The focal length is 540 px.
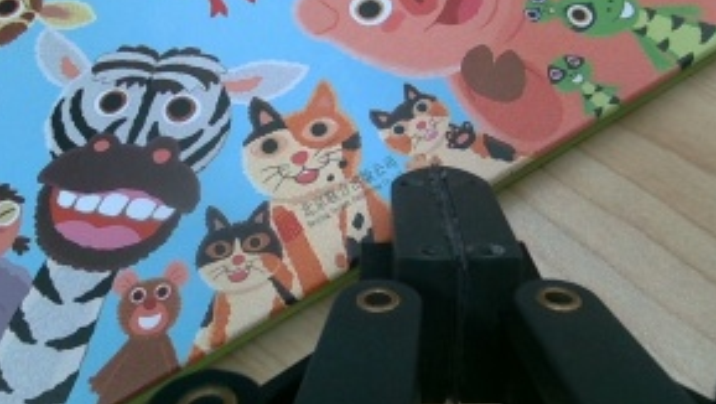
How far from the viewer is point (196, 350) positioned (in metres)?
0.097

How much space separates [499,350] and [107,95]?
113 millimetres

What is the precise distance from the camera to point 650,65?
0.414 ft

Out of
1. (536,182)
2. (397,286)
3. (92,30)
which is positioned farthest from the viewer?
(92,30)

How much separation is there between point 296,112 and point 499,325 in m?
0.070

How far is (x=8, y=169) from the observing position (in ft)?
0.420

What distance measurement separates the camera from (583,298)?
6.9 cm

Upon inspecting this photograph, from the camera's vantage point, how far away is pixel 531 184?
121mm

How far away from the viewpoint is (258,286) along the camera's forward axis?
0.101 m

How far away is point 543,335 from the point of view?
0.062 meters

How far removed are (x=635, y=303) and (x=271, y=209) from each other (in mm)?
76

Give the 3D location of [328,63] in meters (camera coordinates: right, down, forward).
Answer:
(-0.007, -0.034, 0.131)

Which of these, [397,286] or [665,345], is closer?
[397,286]

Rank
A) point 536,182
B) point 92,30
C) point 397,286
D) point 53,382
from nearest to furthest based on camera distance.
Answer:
point 397,286 < point 53,382 < point 536,182 < point 92,30

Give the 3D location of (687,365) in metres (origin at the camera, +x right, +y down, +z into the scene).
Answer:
(0.063, 0.031, 0.100)

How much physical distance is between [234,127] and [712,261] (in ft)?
0.351

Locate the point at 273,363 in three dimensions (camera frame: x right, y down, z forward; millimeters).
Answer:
(-15, 29, 100)

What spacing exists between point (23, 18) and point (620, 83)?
6.52 inches

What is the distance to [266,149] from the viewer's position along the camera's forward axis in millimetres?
119

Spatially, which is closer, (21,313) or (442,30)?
(21,313)

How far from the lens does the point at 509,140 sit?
0.115m

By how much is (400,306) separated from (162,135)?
83 mm

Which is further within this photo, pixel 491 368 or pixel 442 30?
pixel 442 30
